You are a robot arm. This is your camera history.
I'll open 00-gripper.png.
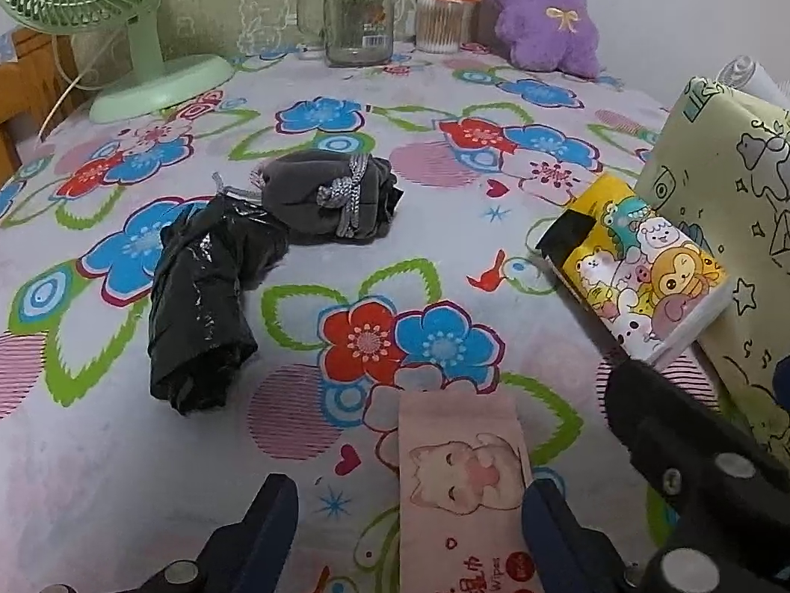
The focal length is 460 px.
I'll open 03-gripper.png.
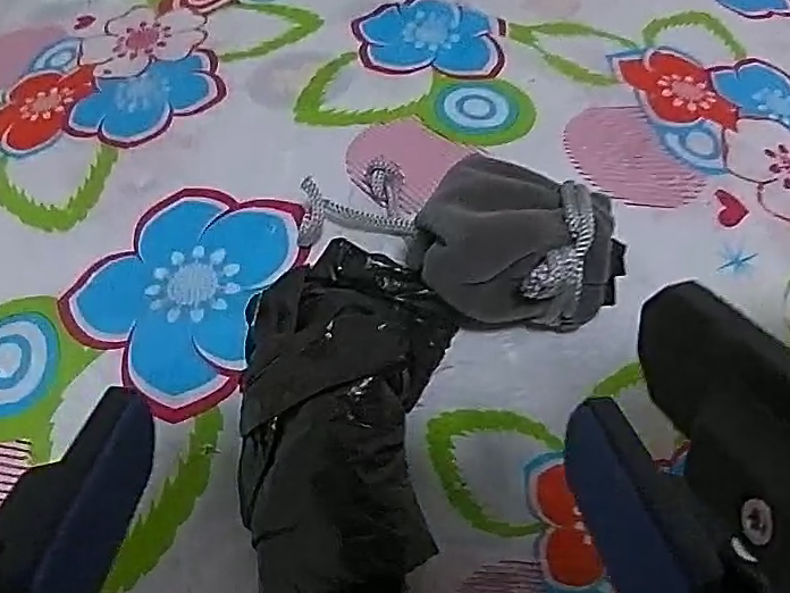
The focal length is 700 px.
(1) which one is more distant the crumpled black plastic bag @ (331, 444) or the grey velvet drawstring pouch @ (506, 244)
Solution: The grey velvet drawstring pouch.
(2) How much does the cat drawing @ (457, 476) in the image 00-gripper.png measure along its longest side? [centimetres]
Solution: About 3.1 centimeters.
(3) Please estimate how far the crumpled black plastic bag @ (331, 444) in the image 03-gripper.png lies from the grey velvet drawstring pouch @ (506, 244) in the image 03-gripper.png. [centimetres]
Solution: About 7.0 centimeters.
